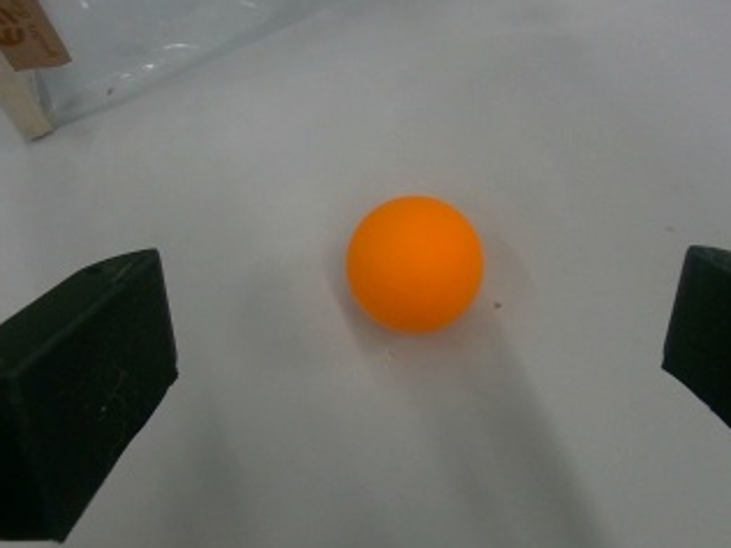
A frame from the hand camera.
Question: What's the camera's distance to the spot at (447,452)? Answer in a sentence.
Answer: From the lens, the spot at (447,452) is about 15.0 centimeters away.

Question: Tell me the distance from the viewpoint to the spot at (720,38). Answer in a sentence.
Answer: The spot at (720,38) lies at roughly 19.2 centimeters from the camera.

Question: How far is the spot at (130,107) from where the picture was taken? Answer in a sentence.
Answer: The depth of the spot at (130,107) is 19.6 centimeters.

Question: Ranking the spot at (5,163) and the spot at (690,528) by distance from the camera, which comes out farther? Answer in a sentence.
Answer: When the spot at (5,163) and the spot at (690,528) are compared by camera distance, the farther is the spot at (5,163).

Question: Find the depth of the spot at (484,317). Answer in a sentence.
Answer: The distance between the camera and the spot at (484,317) comes out to 16.3 centimeters.

Question: Give me the depth of the spot at (498,54). Answer in a sentence.
Answer: From the lens, the spot at (498,54) is about 19.5 centimeters away.

